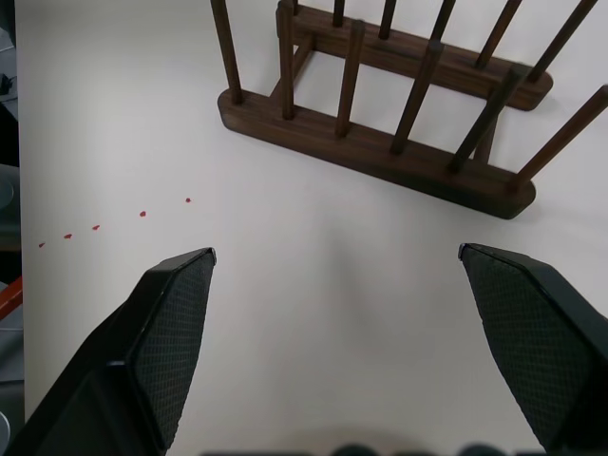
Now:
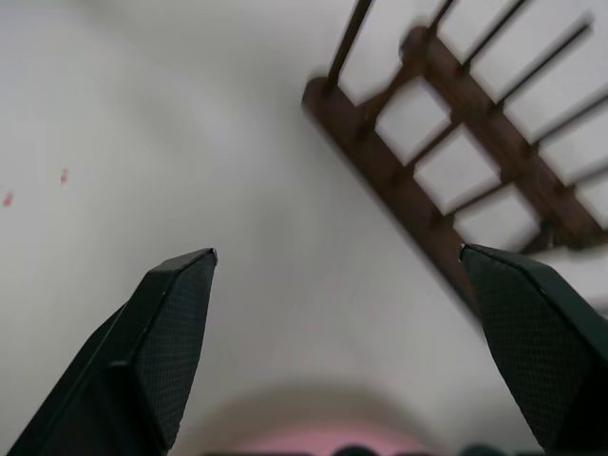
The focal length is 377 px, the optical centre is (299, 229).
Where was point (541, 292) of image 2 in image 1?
on the gripper
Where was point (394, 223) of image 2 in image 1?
hidden
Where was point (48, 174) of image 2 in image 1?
[170, 197]
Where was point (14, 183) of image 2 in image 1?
[143, 201]
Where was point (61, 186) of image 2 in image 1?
[176, 208]
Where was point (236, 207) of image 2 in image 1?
[322, 248]
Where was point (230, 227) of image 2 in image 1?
[313, 267]
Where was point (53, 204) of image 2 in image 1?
[167, 222]
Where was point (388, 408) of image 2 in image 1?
out of view
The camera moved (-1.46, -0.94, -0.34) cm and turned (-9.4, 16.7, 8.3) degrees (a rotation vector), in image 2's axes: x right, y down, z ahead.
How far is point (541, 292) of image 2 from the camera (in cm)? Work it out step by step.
Match in image 1: it moves with the camera, so can't triangulate
Depth by eye ≈ 7.0 cm
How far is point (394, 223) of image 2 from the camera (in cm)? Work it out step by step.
Match in image 1: hidden, so can't triangulate
Depth by eye ≈ 24.3 cm
